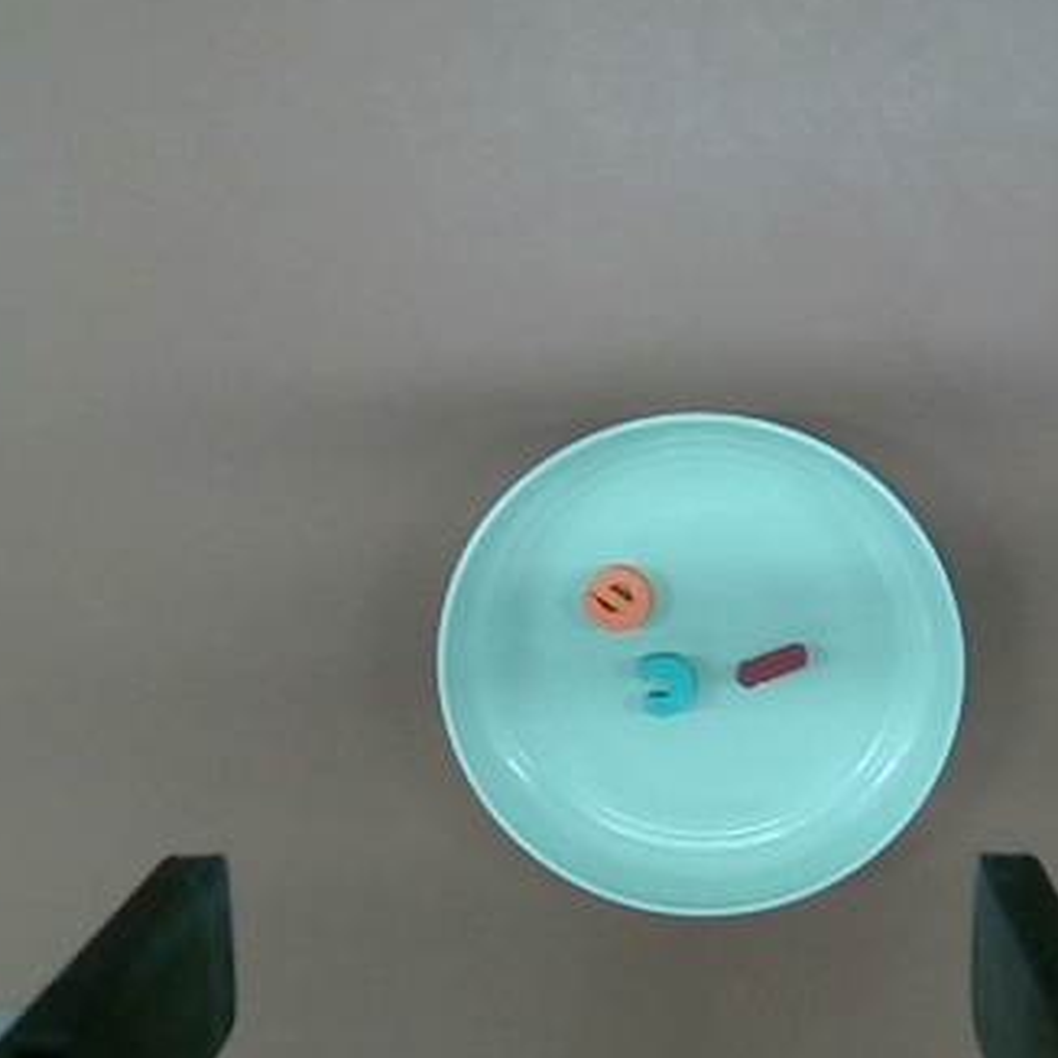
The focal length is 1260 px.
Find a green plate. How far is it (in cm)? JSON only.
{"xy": [751, 799], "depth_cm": 49.8}
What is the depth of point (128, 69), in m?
0.472
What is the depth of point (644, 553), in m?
0.485
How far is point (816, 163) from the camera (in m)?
0.467
